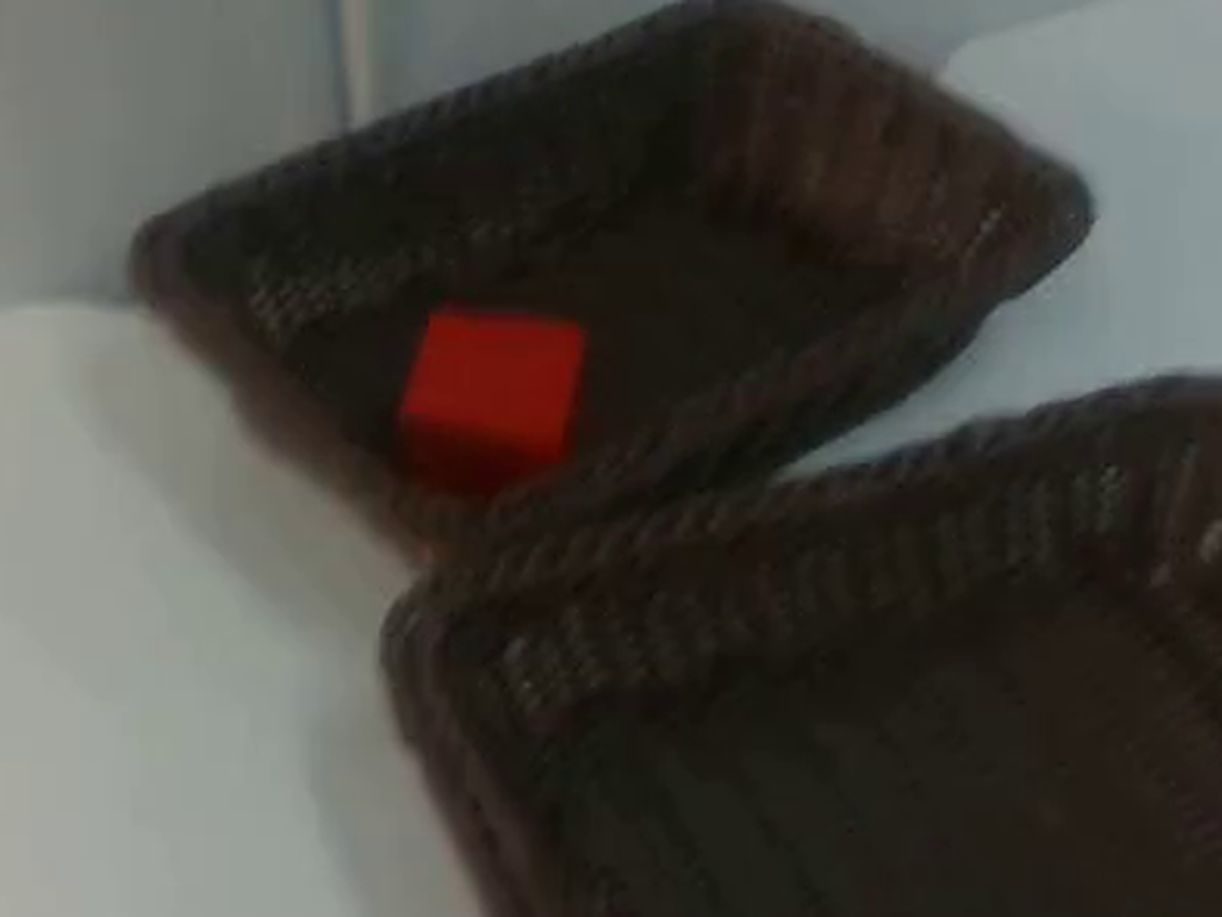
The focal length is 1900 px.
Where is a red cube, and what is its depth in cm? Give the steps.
Position in the image: (489, 396)
Edge pixels: (404, 389), (570, 417)
Size in pixels = √((570 - 404)² + (417 - 389)²) = 168 px
Actual size ≈ 5.1 cm
Depth = focal length · actual size / size in pixels = 1900 · 5.1 / 168 = 57.7 cm
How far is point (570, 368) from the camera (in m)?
0.583
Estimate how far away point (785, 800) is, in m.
0.534
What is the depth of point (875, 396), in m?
0.637
